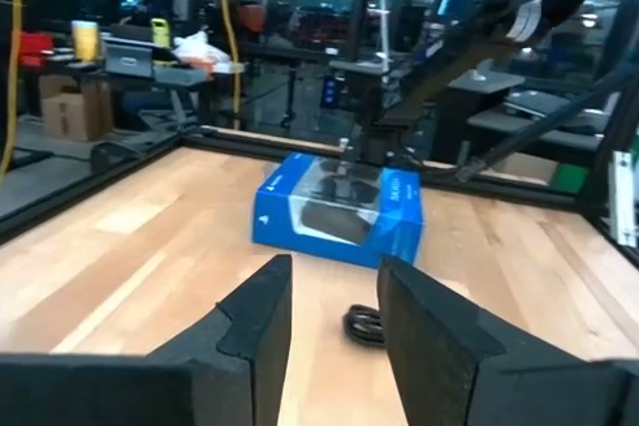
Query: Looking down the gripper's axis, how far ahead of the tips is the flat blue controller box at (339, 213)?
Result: 33.0cm
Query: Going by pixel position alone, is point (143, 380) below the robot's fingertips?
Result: yes
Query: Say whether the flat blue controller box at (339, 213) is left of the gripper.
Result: no
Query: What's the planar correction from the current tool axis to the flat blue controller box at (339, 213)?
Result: right: 3.6cm, down: 11.0cm
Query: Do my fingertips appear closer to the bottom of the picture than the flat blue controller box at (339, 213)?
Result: yes
